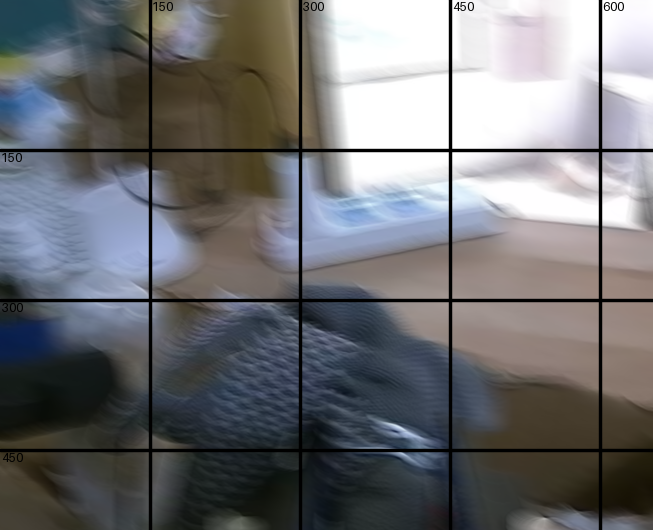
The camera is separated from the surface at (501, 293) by 0.348 metres.
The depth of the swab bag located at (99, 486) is 0.142 metres.
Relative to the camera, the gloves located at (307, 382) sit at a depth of 0.108 metres.
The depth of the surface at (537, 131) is 2.326 metres.
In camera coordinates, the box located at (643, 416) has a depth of 0.154 metres.
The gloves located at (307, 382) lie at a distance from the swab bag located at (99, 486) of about 0.089 metres.
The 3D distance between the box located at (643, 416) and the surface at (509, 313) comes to 0.174 metres.
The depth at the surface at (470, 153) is 2.369 metres.
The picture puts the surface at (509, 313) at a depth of 0.327 metres.
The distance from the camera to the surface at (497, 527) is 0.074 metres.
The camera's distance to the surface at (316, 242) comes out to 0.405 metres.
